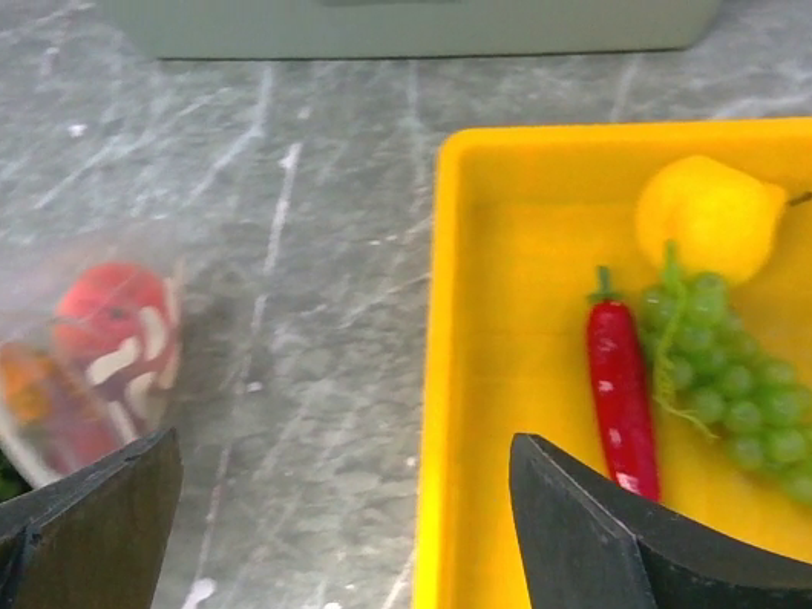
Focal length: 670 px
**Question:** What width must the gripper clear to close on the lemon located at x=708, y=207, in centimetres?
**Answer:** 6.8

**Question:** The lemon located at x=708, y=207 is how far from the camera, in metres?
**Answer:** 0.334

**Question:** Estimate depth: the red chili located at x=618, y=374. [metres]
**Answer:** 0.356

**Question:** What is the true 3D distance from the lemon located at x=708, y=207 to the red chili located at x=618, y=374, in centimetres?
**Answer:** 9.5

